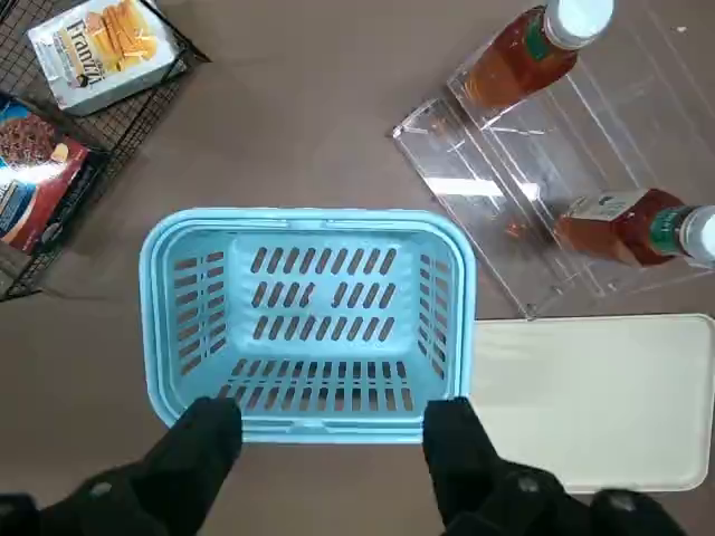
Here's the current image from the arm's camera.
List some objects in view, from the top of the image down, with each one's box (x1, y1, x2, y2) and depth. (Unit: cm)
sauce bottle: [465, 0, 614, 107], 32.1 cm
black wire basket: [0, 0, 210, 302], 56.4 cm
white snack package: [28, 0, 178, 115], 51.0 cm
clear plastic tray: [393, 0, 715, 317], 56.2 cm
sauce bottle: [555, 189, 715, 267], 36.0 cm
light blue plastic basket: [140, 209, 476, 443], 60.0 cm
white rectangular tray: [471, 315, 715, 492], 61.5 cm

